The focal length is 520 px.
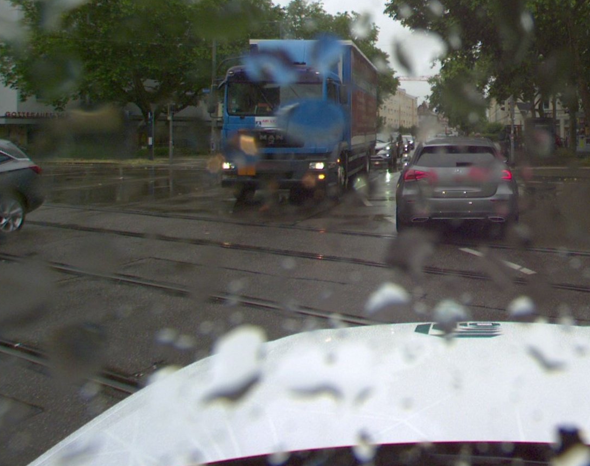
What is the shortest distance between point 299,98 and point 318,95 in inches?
59.4

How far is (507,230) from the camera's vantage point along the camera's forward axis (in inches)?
257

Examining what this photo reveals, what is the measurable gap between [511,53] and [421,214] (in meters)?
35.3

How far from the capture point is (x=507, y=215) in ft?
21.7

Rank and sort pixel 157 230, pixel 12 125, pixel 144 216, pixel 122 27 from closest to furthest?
pixel 157 230
pixel 144 216
pixel 122 27
pixel 12 125

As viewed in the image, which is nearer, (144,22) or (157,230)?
(157,230)

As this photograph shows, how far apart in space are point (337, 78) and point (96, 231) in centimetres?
626

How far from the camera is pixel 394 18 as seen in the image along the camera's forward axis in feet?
85.4

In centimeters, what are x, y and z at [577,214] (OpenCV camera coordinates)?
(511, -20, 875)

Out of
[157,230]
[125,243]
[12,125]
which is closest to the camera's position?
[125,243]

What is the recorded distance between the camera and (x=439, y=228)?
681 cm

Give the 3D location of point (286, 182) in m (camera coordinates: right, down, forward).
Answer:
(-0.10, -1.04, 11.49)

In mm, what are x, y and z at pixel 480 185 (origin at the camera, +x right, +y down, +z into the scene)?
(2424, -548, 6603)

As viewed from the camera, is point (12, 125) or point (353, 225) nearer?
point (353, 225)

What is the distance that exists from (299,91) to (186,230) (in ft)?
18.4

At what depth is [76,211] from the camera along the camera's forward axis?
12.0 metres

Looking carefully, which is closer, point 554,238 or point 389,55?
point 554,238

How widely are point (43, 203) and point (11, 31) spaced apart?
4765 cm

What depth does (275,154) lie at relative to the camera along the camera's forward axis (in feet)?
37.6

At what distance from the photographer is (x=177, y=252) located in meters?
7.33

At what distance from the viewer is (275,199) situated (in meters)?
11.5

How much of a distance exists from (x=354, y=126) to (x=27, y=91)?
45.2 meters

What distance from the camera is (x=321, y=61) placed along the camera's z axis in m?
12.1
